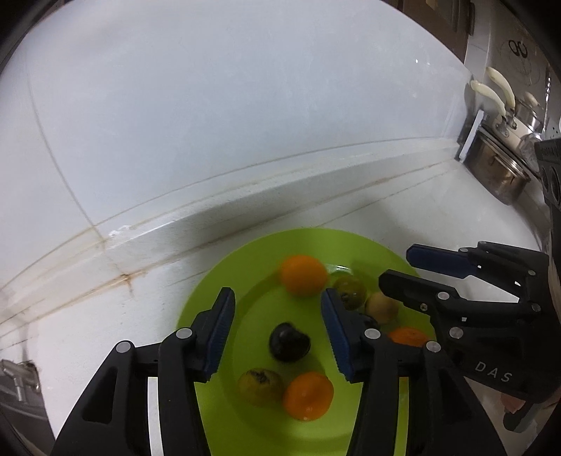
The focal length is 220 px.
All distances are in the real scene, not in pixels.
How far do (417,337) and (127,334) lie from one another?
23.1cm

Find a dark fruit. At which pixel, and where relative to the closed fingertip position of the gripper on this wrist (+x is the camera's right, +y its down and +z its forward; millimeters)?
(289, 342), offset (8, 31, -7)

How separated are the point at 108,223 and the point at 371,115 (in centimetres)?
29.2

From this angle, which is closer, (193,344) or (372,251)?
(193,344)

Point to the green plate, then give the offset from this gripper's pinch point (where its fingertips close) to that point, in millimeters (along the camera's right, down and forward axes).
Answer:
(202,293), offset (-57, 7, 22)

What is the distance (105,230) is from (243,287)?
13.4 cm

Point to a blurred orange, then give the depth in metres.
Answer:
(303, 279), 0.162 metres

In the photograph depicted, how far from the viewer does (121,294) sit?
0.541ft

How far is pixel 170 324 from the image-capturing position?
0.505ft

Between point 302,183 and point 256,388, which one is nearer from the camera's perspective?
point 256,388

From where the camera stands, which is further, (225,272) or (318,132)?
(318,132)

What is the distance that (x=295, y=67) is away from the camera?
0.424ft

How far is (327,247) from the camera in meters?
0.188

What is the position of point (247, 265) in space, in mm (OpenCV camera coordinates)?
(-25, 22, 173)

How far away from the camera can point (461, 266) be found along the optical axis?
0.109 m

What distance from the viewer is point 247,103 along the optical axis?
5.42 inches

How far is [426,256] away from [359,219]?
0.362ft

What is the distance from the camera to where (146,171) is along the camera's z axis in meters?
0.136

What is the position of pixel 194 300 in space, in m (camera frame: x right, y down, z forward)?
(-0.062, 0.047, 0.148)

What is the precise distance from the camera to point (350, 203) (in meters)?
0.252
